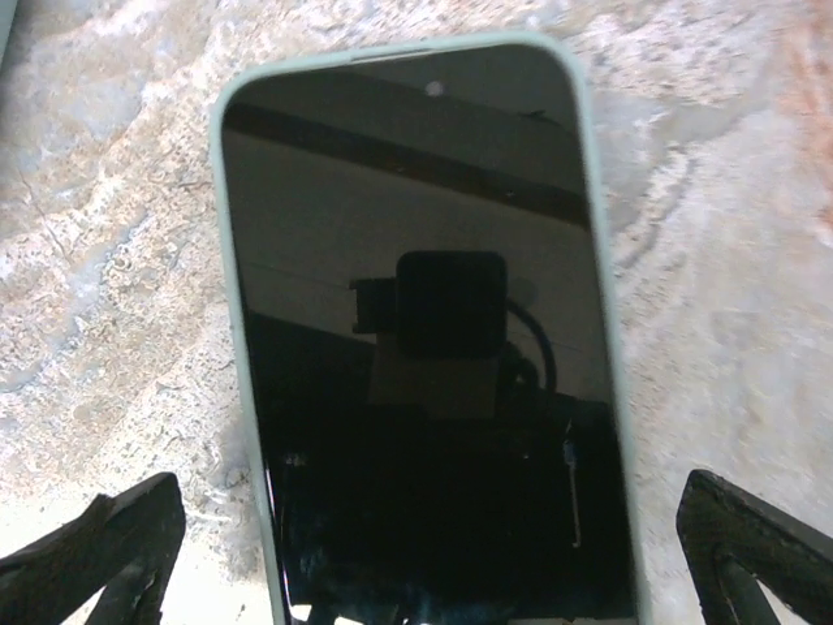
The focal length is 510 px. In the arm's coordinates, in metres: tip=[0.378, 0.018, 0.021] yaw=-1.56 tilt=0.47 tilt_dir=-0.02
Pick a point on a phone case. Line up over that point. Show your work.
Phone case: pixel (466, 42)
Spot straight below the gripper: (432, 494)
Error right in the picture ≈ 0.007 m
Error up in the picture ≈ 0.087 m
Picture right, in the arm's axes = (cos(yaw), sin(yaw)) = (cos(-1.56), sin(-1.56)) = (0.011, -1.000)
Picture up, in the arm's axes = (-sin(yaw), cos(yaw)) = (1.000, 0.011)
Move = error right × picture right + error up × picture up = 0.007 × (0.011, -1.000) + 0.087 × (1.000, 0.011) = (0.087, -0.006) m
New position = tip + move = (0.378, 0.018) + (0.087, -0.006) = (0.465, 0.012) m
Length of the move = √(0.087² + (-0.006)²) = 0.087 m
Lined up before the move (within 0.02 m)? 0.087 ≥ 0.02, so no
